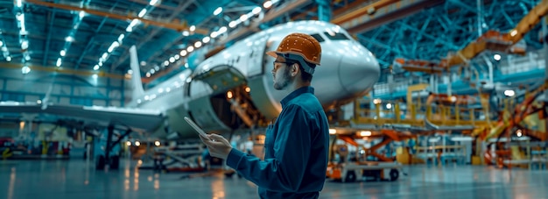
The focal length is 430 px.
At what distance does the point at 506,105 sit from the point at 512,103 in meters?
1.25

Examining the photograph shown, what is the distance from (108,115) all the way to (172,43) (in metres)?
12.1

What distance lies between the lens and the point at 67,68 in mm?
6512

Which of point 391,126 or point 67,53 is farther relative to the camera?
point 391,126

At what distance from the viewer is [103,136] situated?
1745cm

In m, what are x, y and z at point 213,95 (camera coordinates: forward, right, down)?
(11.54, -1.64, -0.09)

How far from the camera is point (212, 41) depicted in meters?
26.3

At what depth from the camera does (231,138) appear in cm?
1233

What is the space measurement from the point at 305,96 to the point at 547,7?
16.0m

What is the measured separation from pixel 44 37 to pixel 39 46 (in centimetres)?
13

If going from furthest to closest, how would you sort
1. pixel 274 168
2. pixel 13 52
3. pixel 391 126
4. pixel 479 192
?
pixel 391 126 → pixel 479 192 → pixel 13 52 → pixel 274 168

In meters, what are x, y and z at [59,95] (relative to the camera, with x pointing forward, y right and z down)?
(7.11, -3.55, -0.06)

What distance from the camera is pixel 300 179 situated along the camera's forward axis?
1966mm

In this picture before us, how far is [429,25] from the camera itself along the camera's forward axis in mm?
29406

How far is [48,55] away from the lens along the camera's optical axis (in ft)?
19.6

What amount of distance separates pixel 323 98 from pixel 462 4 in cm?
1703

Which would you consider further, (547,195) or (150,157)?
(150,157)

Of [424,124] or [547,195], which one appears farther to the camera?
[424,124]

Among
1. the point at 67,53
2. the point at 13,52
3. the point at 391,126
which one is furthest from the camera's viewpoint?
the point at 391,126

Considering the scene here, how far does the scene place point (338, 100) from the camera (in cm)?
895

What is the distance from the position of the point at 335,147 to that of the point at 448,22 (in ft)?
56.6

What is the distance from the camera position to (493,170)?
15.1m

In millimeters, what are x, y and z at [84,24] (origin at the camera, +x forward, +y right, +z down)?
(6527, -2884, -1132)
